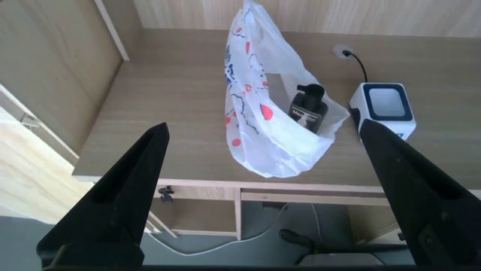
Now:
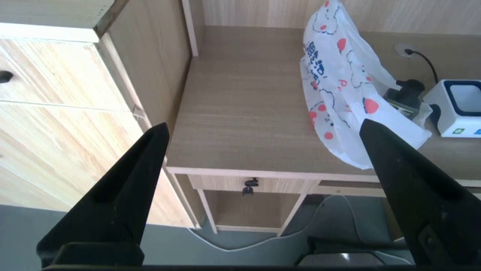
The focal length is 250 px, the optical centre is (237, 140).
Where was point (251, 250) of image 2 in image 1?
[210, 254]
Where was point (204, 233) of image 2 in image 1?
[164, 238]
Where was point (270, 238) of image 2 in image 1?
[230, 242]
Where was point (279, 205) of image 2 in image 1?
hidden
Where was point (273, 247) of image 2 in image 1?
[233, 251]
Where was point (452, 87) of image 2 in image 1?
[371, 91]
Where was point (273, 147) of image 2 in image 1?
[185, 154]
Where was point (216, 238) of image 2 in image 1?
[175, 242]
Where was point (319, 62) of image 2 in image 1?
[230, 66]
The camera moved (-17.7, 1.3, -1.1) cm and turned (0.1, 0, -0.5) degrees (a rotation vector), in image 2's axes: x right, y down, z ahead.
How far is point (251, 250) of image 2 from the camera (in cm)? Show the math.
Match in image 1: (210, 254)
Lens distortion: small
Corrected for the turn = (210, 254) rotated by (-0.1, 0, 0.5) degrees = (209, 254)
Shift in x = 209 - 251 = -42 px
Pixels from centre = 209 - 237 = -28 px
Depth = (focal length * move right - pixels from centre * move ahead) / shift = (250 * (-17.7) - (-28) * (-1.1)) / (-42) = (-4425 - 30.8) / (-42) = -4455.8 / (-42) = 106.1 cm
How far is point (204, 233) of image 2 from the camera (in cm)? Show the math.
Match in image 1: (164, 238)
Lens distortion: small
Corrected for the turn = (164, 238) rotated by (-0.1, 0, 0.5) degrees = (163, 238)
Shift in x = 163 - 204 = -41 px
Pixels from centre = 163 - 237 = -74 px
Depth = (focal length * move right - pixels from centre * move ahead) / shift = (250 * (-17.7) - (-74) * (-1.1)) / (-41) = (-4425 - 81.4) / (-41) = -4506.4 / (-41) = 109.9 cm
